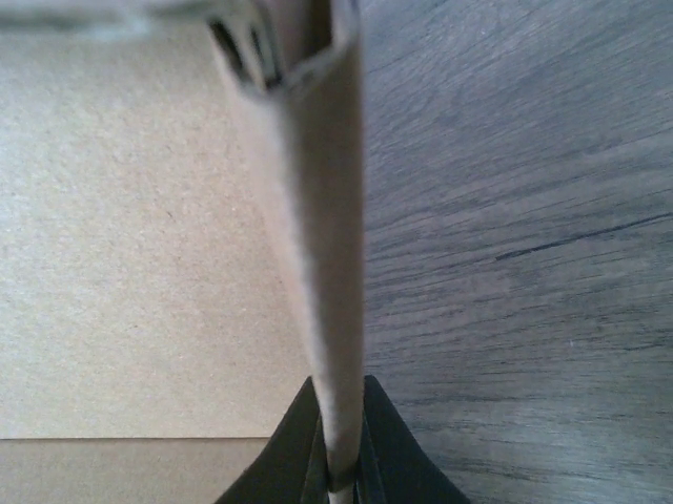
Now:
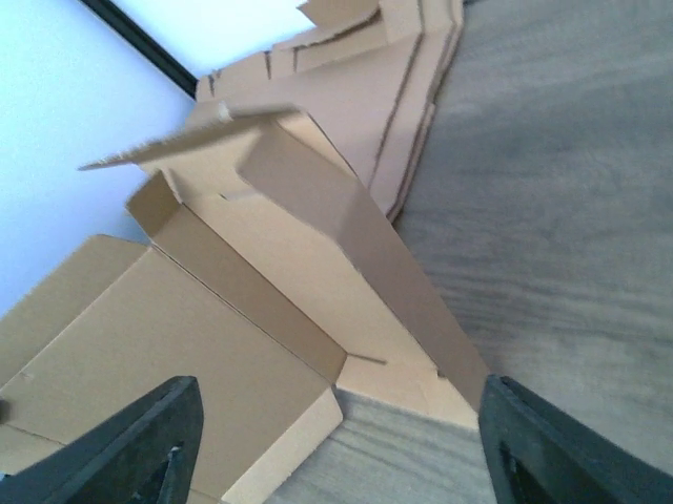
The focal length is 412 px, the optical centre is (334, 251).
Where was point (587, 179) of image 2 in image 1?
[482, 19]
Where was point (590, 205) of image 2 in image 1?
[497, 51]
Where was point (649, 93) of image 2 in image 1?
out of view
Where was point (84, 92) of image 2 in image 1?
out of view
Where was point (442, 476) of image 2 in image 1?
out of view
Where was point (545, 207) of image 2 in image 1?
[437, 85]
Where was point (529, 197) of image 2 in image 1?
[414, 83]
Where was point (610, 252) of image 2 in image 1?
[547, 102]
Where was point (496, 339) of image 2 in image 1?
[420, 306]
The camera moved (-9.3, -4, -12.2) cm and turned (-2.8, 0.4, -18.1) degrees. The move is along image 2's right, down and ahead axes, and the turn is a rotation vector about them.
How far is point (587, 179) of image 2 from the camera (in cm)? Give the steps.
Same point in image 1: (482, 19)
Lens distortion: small
With the camera's turn undone = (482, 19) rotated by (2.8, -0.4, 18.1) degrees = (552, 52)
Shift in y = 52 − 179 = -127 px
Pixels from centre = 52 − 251 = -199 px
Depth = (focal length × move down − pixels from centre × move ahead) ÷ shift = (412 × (-4) − (-199) × (-12.2)) ÷ (-127) = (-1648 − 2427.8) ÷ (-127) = -4075.8 ÷ (-127) = 32.1 cm
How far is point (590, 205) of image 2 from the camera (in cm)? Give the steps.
Same point in image 1: (497, 51)
Lens distortion: small
With the camera's turn undone = (497, 51) rotated by (2.8, -0.4, 18.1) degrees = (555, 89)
Shift in y = 89 − 205 = -116 px
Pixels from centre = 89 − 251 = -162 px
Depth = (focal length × move down − pixels from centre × move ahead) ÷ shift = (412 × (-4) − (-162) × (-12.2)) ÷ (-116) = (-1648 − 1976.4) ÷ (-116) = -3624.4 ÷ (-116) = 31.2 cm
